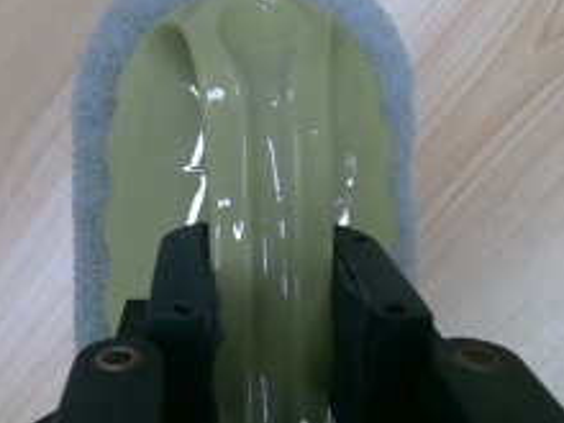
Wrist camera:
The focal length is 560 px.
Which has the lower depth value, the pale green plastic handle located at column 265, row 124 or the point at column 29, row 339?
the pale green plastic handle located at column 265, row 124
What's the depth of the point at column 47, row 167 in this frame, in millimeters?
~217 mm
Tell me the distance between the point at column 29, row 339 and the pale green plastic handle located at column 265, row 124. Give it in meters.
~0.170 m
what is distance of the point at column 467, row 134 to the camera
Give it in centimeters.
~22.9 cm
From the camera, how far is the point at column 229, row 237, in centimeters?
~9.0 cm
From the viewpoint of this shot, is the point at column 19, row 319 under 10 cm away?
no
